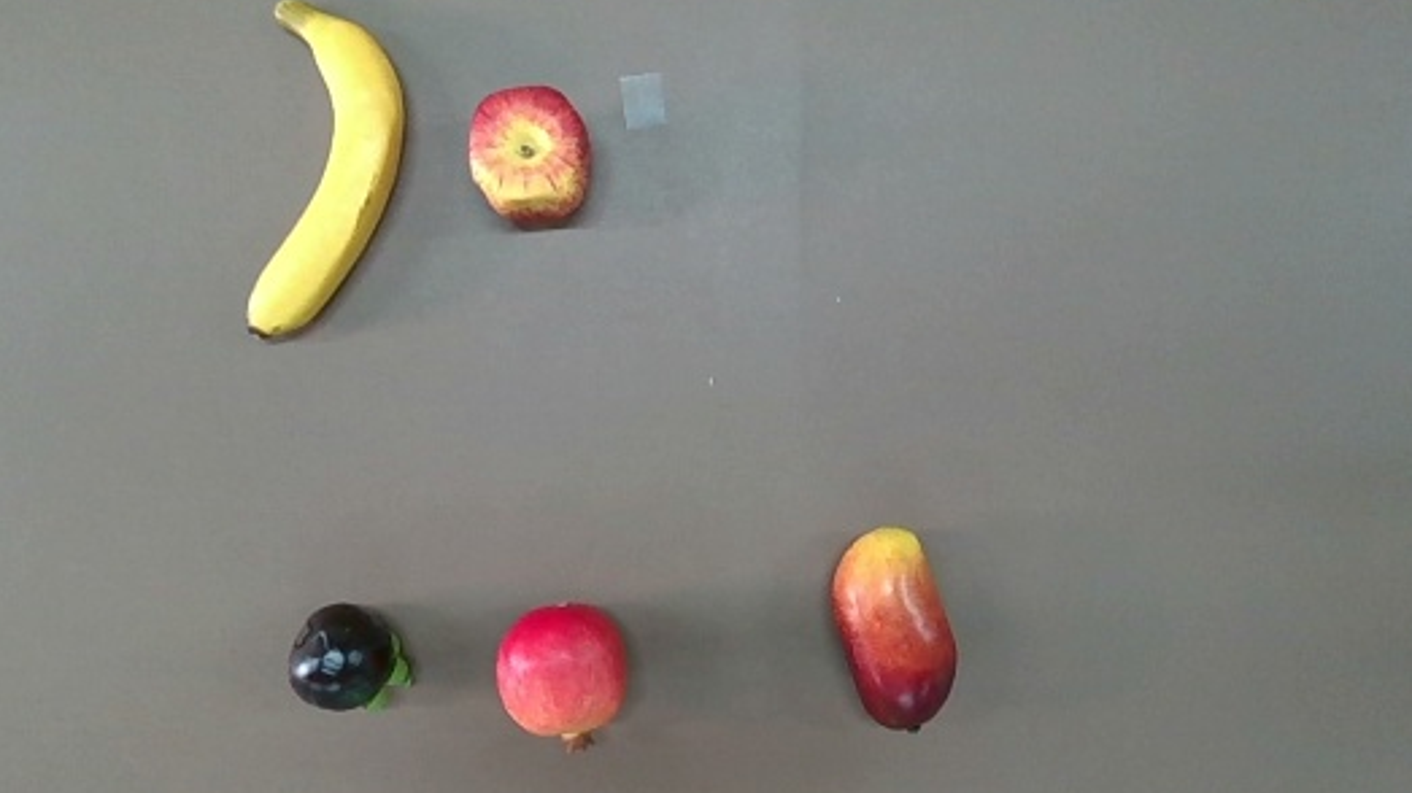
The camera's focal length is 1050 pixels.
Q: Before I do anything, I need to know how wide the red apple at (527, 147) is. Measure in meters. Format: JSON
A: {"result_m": 0.065}
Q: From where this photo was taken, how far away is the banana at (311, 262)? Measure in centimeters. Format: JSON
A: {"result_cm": 59.1}
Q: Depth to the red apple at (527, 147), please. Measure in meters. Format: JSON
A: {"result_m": 0.567}
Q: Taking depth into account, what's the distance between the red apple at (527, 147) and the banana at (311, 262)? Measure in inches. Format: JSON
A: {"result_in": 5.5}
